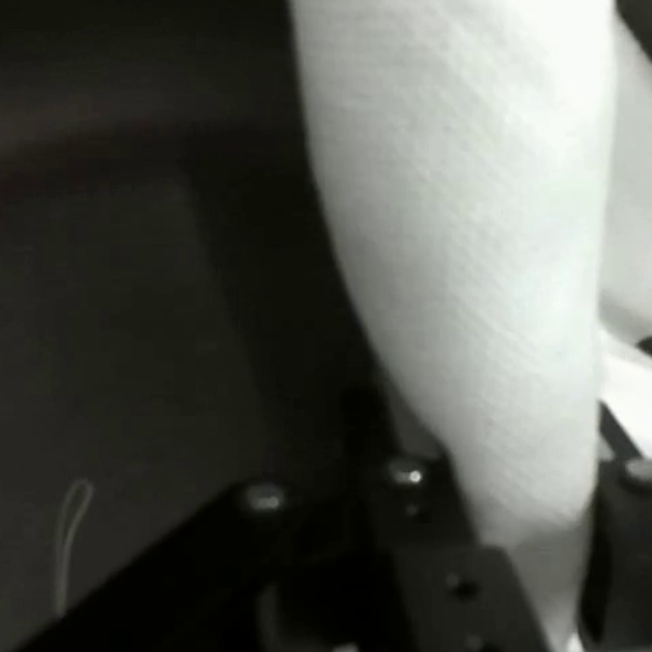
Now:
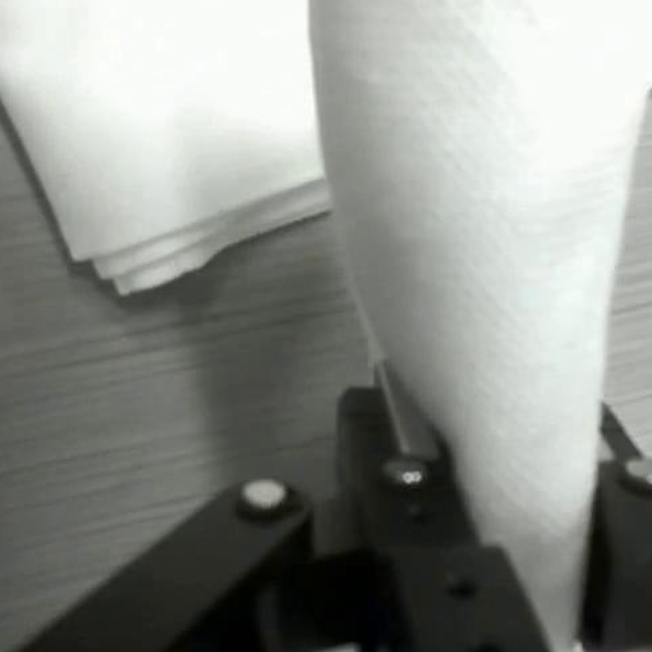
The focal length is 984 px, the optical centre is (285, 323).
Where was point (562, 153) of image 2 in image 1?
moved
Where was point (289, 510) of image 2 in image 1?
on the gripper
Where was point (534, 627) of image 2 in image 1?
on the gripper
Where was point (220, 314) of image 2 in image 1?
out of view
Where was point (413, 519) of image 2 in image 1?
on the gripper
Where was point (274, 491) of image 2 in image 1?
on the gripper
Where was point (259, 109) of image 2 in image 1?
out of view
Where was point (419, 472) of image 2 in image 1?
on the gripper
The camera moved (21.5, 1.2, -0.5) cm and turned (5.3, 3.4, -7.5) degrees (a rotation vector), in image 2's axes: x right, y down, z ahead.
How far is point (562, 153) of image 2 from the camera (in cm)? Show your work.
Match in image 1: it moved, so can't triangulate
Estimated depth ≈ 12.0 cm
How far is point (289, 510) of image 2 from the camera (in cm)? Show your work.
Match in image 1: it moves with the camera, so can't triangulate
Estimated depth ≈ 11.9 cm
